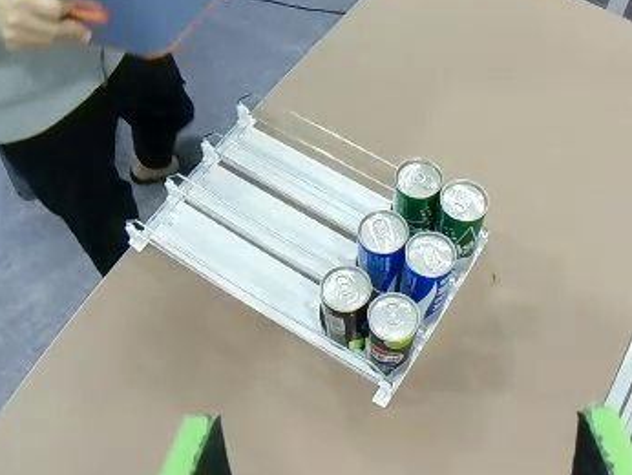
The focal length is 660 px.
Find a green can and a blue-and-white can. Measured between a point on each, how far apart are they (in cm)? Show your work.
Green can: pixel (463, 196), depth: about 68.8 cm
Blue-and-white can: pixel (430, 254), depth: about 65.0 cm
Difference across the image: about 6.9 cm
Depth difference = 68.8 - 65.0 = 3.8 cm
Straight-line distance = sqrt(difference across the image^2 + depth difference^2) = sqrt(6.9^2 + 3.8^2) = 7.9 cm
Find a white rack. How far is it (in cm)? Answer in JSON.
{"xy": [263, 218], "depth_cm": 81.4}
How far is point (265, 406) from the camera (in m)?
0.700
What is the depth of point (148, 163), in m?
1.749
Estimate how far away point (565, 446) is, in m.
0.698
